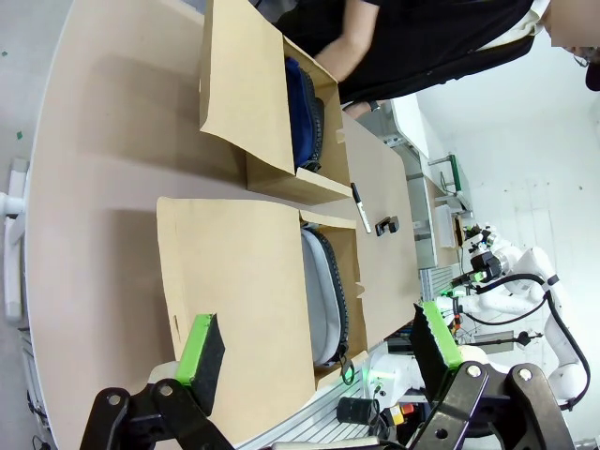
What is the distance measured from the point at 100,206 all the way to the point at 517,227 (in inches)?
129.91

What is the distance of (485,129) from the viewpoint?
2.933 meters

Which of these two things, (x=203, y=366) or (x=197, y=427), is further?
(x=203, y=366)

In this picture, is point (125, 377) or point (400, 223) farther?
point (400, 223)

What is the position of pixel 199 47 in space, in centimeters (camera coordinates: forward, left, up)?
(44.0, 14.9, 27.1)

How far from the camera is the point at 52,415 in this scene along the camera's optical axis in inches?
8.61

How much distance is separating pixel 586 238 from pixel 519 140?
114.3 centimetres

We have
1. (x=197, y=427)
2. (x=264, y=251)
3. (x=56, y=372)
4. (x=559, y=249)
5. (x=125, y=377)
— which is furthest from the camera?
(x=559, y=249)

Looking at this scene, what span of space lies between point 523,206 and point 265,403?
10.534 ft

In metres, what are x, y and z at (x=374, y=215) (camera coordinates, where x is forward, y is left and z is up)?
(0.891, -0.199, 0.040)

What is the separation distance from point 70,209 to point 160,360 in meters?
0.187

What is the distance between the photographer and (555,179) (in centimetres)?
252.7

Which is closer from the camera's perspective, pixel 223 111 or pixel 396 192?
pixel 223 111

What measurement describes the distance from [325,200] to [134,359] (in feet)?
1.356

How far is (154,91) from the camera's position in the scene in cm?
37.0

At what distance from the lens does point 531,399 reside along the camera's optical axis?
72mm

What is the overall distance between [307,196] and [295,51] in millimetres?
252

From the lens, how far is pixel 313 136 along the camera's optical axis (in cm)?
50.2

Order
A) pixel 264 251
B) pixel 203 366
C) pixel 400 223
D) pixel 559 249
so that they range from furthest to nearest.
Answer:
pixel 559 249, pixel 400 223, pixel 264 251, pixel 203 366

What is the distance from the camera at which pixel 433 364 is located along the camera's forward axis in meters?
0.107

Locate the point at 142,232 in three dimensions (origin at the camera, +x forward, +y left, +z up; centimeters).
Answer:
(34.3, 17.1, -0.2)

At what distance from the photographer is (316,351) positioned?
47.8 cm

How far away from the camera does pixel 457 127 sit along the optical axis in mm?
3011
